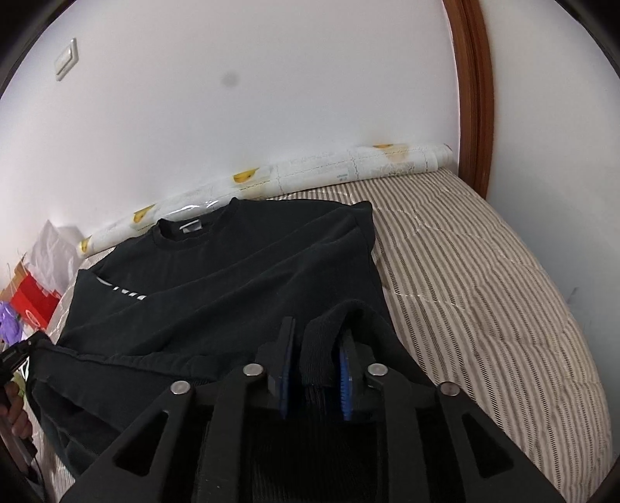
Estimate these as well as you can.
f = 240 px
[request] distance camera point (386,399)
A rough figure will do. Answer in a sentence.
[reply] Point (386,399) appears at a camera distance of 0.06 m.
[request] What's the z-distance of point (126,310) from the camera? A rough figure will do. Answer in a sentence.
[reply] The camera is separated from point (126,310) by 0.22 m.
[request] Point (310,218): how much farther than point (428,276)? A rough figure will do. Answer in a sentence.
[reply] The depth offset of point (310,218) relative to point (428,276) is 0.07 m.
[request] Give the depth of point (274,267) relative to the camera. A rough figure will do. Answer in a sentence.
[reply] The estimated depth of point (274,267) from the camera is 0.22 m.
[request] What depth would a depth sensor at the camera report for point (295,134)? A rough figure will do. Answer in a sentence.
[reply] Point (295,134) appears at a camera distance of 0.36 m.
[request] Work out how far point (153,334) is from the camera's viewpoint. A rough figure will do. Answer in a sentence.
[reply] The camera sees point (153,334) at a depth of 0.18 m.
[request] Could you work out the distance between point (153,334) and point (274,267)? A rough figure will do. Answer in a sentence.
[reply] Point (274,267) lies at a distance from point (153,334) of about 0.14 m.
